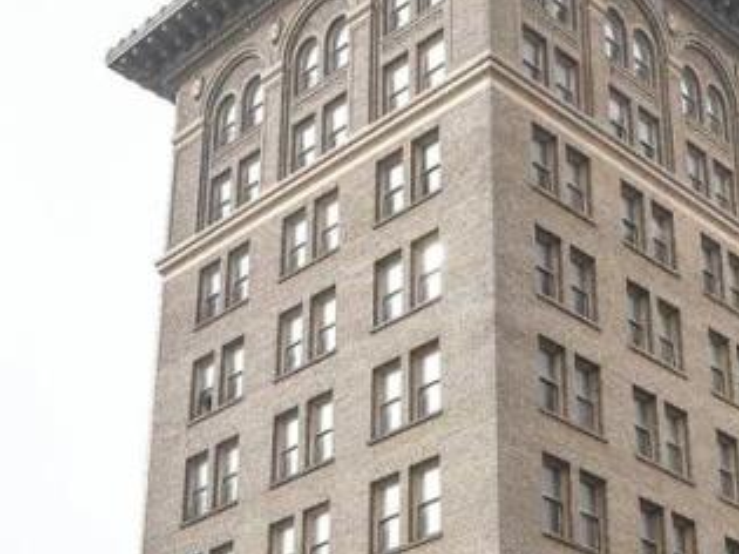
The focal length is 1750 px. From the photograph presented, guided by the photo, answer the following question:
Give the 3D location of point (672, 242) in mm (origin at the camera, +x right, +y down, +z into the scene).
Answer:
(9850, -1105, 56690)

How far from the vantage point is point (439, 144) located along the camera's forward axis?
174 ft

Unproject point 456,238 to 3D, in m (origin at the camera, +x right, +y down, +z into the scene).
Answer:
(2.50, -1.11, 50.29)

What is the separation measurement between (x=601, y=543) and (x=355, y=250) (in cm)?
1250

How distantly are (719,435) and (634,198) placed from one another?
8.07m

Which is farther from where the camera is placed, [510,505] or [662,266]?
[662,266]

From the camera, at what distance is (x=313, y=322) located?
5443cm

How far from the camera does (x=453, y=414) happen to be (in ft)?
154

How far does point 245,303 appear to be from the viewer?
58.0 metres

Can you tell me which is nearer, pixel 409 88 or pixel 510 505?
pixel 510 505

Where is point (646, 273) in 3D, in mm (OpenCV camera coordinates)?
(8688, -109, 54633)

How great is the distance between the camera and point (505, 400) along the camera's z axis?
4623 centimetres

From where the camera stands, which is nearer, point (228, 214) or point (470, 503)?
point (470, 503)

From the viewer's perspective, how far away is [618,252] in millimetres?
53782

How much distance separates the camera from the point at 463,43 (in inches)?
2112

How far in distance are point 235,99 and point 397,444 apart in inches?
759

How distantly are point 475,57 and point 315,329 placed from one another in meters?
9.65

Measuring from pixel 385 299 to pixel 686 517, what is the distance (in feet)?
36.0

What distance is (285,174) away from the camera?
59.0 meters

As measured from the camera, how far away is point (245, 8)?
210 feet

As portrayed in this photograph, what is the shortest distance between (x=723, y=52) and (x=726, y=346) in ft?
42.1
